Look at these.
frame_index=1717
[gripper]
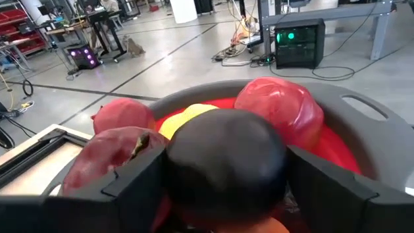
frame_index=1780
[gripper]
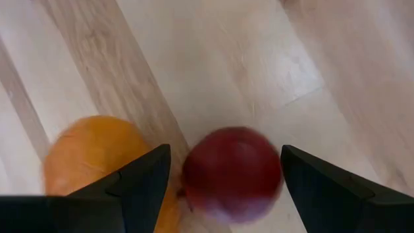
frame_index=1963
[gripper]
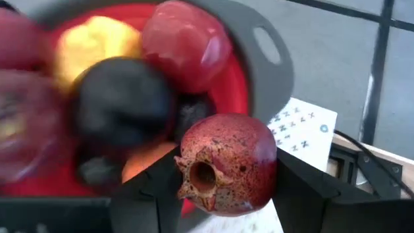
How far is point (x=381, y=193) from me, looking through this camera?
Roughly 0.3 meters.
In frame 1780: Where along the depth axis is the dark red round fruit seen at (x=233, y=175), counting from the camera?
Roughly 0.1 meters.
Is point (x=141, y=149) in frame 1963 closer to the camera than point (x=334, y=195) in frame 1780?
No.
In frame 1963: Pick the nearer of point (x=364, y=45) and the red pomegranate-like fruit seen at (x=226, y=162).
The red pomegranate-like fruit seen at (x=226, y=162).
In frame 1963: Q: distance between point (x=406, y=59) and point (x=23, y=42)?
Roughly 1.8 meters.
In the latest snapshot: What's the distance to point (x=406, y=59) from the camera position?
Roughly 1.3 meters.
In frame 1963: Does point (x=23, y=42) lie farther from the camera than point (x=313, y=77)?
No.
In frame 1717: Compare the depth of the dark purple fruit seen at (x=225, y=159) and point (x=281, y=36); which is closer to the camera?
The dark purple fruit seen at (x=225, y=159).
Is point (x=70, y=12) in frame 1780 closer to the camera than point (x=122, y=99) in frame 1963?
No.
